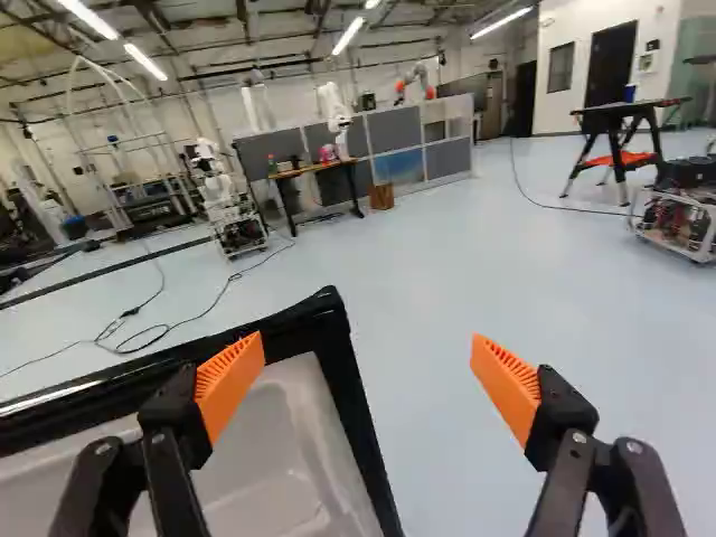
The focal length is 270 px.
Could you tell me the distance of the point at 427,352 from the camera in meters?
1.234

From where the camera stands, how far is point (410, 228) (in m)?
2.877

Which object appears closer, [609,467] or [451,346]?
[609,467]

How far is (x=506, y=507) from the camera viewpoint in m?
0.682

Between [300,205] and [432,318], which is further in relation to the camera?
[300,205]

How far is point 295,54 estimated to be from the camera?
6.933 meters

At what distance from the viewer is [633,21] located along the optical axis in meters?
5.415

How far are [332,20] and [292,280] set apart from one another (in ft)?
26.506

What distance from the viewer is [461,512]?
689mm

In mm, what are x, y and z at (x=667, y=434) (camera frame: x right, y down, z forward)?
(886, 456, 756)

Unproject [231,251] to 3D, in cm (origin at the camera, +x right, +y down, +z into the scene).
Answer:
(-154.8, -33.8, 296.8)

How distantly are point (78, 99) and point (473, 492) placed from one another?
9440mm

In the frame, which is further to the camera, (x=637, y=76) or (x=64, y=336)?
(x=637, y=76)

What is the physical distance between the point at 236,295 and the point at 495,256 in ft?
6.760

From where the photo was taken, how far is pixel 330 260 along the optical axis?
2492 millimetres

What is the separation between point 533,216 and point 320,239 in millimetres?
2217

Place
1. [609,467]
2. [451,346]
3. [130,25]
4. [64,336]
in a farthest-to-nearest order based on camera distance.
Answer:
[130,25] > [64,336] > [451,346] > [609,467]

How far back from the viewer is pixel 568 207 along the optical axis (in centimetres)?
258.7

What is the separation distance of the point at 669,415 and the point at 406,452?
837 mm

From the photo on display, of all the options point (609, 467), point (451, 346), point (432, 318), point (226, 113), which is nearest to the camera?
point (609, 467)

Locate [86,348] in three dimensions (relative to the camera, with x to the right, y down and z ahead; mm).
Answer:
(-1995, 471, 1824)

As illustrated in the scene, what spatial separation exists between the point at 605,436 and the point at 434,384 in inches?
21.22

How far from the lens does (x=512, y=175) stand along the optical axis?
4249 millimetres
